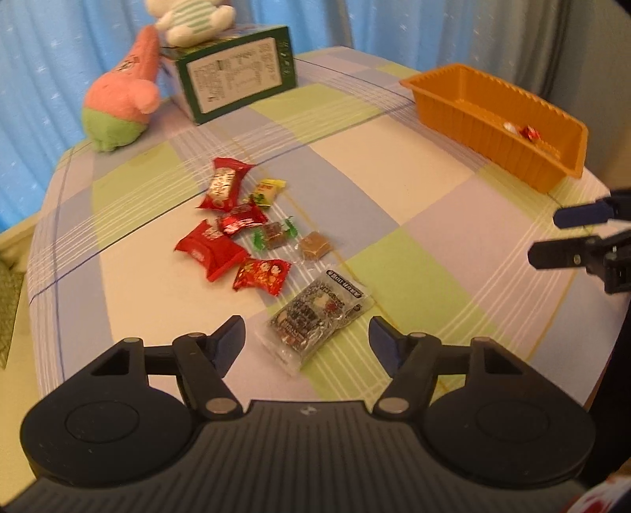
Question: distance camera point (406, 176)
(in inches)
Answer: Maybe 12.7 in.

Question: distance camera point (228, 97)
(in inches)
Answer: Maybe 17.1 in.

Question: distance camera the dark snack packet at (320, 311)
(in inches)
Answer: Maybe 8.2 in.

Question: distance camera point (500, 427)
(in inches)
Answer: Maybe 1.8 in.

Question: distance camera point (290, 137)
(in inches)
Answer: Maybe 15.2 in.

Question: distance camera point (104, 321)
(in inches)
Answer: Maybe 9.3 in.

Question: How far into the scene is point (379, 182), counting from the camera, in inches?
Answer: Roughly 12.5 in.

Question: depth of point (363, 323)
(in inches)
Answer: The camera is 8.7 in from point (363, 323).

